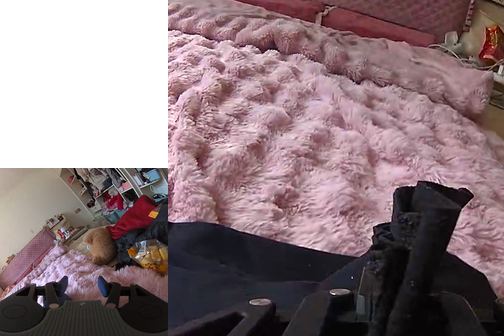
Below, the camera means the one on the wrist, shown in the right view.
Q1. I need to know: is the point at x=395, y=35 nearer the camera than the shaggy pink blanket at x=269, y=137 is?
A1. no

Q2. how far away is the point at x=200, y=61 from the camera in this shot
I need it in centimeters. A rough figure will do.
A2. Its depth is about 68 cm.

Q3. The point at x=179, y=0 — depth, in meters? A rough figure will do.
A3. It's roughly 1.14 m from the lens.

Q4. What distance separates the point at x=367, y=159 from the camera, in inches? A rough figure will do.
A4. It's about 18 in away.

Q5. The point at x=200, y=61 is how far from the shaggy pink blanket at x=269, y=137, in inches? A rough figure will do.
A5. Around 14 in, point to point.

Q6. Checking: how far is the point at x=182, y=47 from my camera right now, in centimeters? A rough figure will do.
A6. 77 cm or so.

